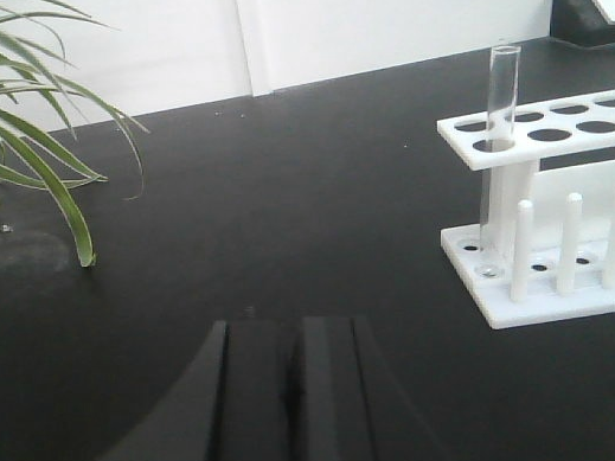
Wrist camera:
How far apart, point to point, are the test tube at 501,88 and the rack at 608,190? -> 9.2 centimeters.
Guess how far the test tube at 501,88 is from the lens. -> 33.2 centimeters.
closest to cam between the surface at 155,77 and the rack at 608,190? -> The rack at 608,190.
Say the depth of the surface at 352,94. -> 74.9 centimeters.
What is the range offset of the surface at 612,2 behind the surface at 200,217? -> 28.6 centimeters.
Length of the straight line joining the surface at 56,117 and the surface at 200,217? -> 38.4 centimeters.
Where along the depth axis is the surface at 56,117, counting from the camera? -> 77.1 centimeters.
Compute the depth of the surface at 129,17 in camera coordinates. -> 72.9 centimeters.
